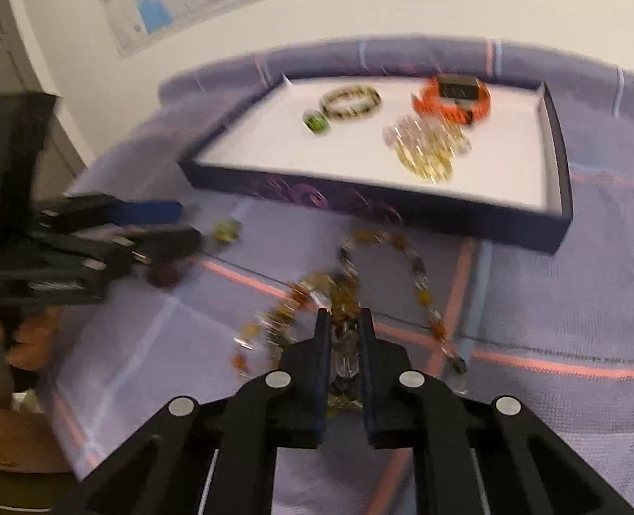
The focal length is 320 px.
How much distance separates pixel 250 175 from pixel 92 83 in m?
1.012

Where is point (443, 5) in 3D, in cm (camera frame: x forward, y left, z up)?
(26.2, -14.5, 30.0)

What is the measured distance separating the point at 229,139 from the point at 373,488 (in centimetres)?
31.3

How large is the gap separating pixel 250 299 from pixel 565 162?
21.0cm

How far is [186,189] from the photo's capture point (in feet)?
0.919

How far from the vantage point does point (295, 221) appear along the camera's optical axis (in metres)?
0.210

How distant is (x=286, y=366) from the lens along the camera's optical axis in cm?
9.0

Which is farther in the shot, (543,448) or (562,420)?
(562,420)

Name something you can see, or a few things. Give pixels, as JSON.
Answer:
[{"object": "amber bead necklace", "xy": [338, 298]}]

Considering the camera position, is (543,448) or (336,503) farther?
(336,503)

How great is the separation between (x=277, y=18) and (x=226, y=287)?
41.8 centimetres

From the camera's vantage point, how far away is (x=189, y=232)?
6.92 inches

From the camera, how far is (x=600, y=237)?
5.22 inches

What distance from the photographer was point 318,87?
33.0cm

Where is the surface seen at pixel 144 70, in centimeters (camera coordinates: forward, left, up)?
(58.6, 43.6, 44.6)

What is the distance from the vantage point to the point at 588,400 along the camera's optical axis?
0.292 feet

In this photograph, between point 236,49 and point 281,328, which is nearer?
point 281,328

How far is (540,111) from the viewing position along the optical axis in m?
0.214
